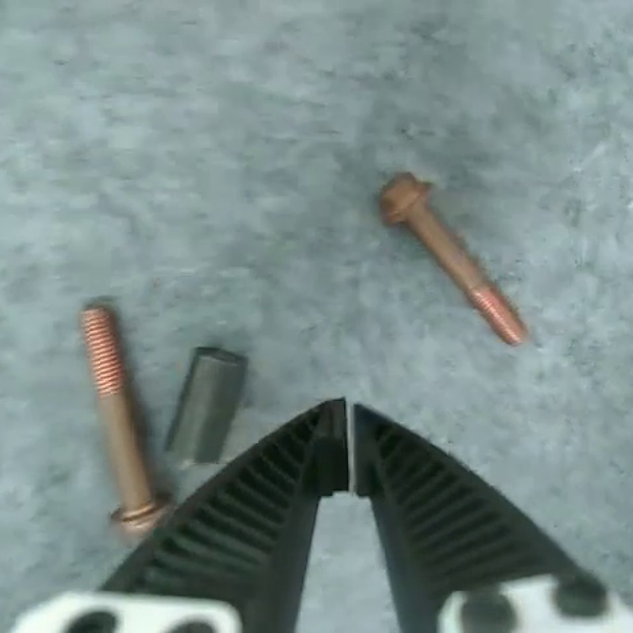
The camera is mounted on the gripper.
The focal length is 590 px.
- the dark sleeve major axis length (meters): 0.036
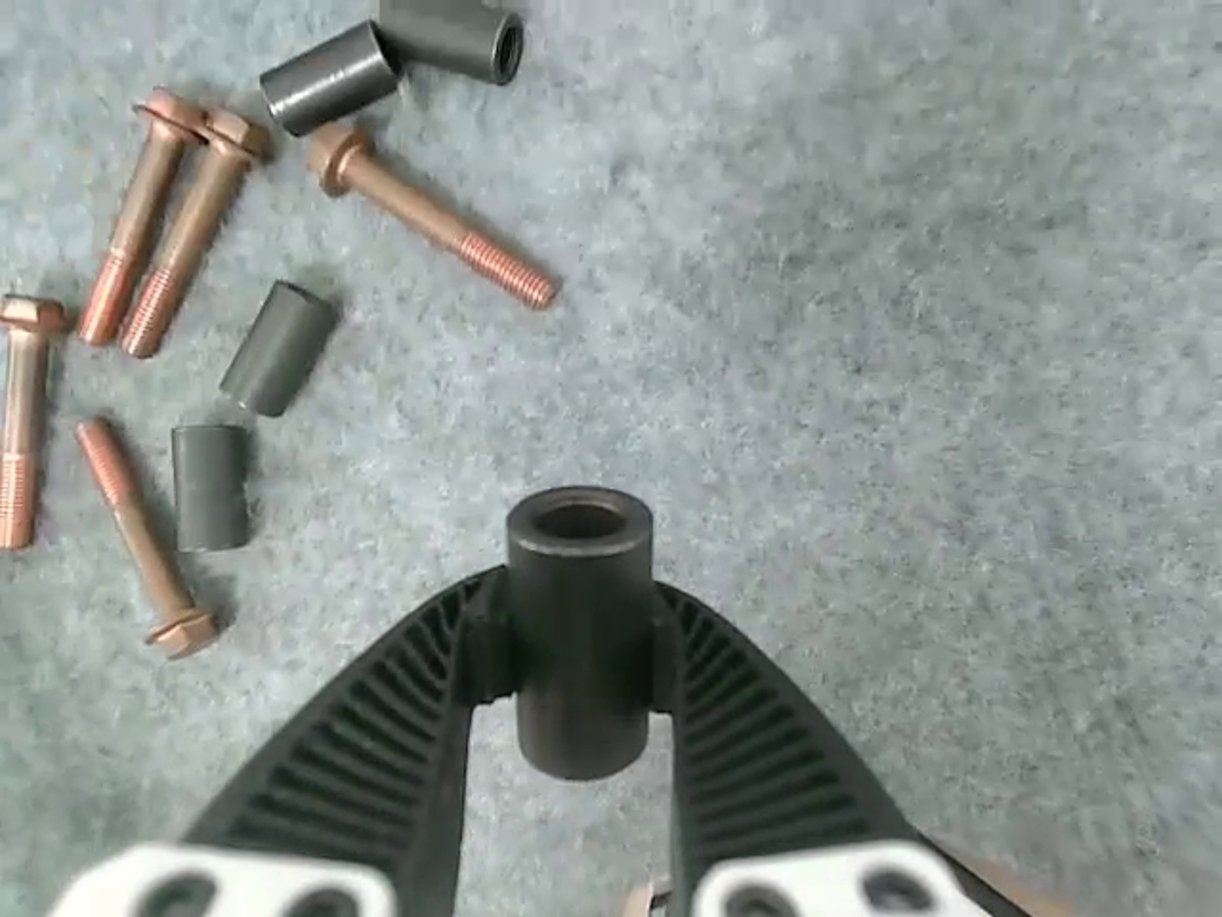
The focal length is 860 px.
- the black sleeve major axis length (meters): 0.043
